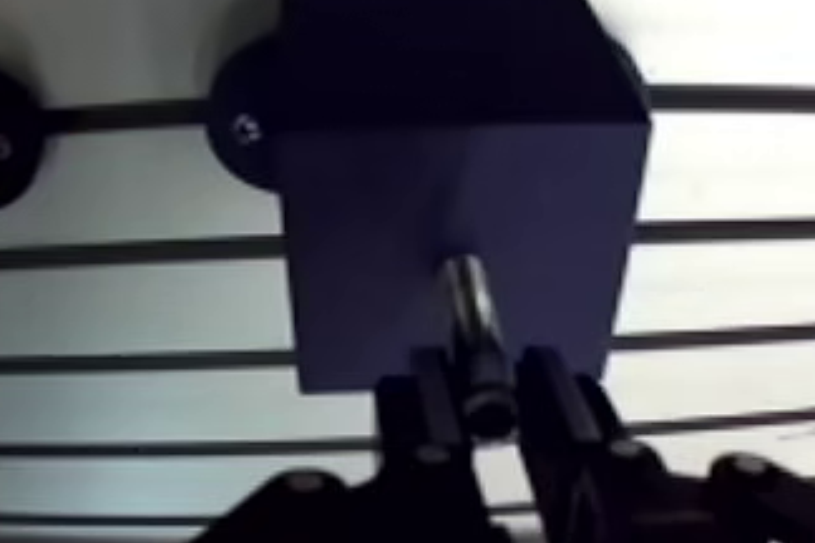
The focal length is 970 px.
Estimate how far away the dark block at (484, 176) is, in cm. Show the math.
Actual span ≈ 7.5 cm
Edge pixels: (275, 189), (644, 167)
Apparent span = √((644 - 275)² + (189 - 167)²) = 370 px
Depth = focal length × actual span / apparent span = 970 × 7.5 / 370 = 19.7 cm
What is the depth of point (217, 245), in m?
0.299
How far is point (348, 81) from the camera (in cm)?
19.6
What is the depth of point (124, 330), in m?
0.319
